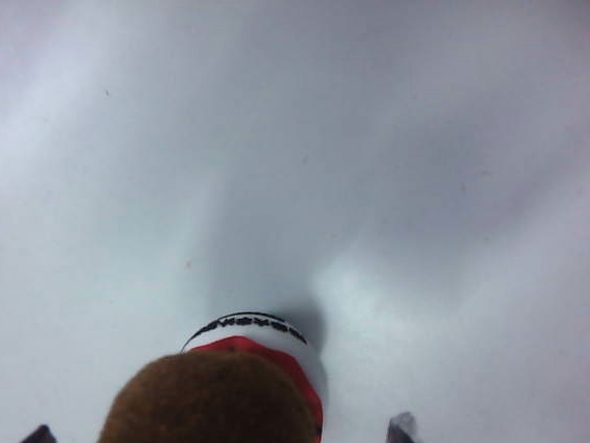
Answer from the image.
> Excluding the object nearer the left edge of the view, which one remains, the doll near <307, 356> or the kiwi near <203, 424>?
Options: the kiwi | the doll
the doll
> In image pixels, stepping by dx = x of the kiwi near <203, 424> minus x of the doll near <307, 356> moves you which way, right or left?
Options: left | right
left
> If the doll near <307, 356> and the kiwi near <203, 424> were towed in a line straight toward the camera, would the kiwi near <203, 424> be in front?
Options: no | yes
yes
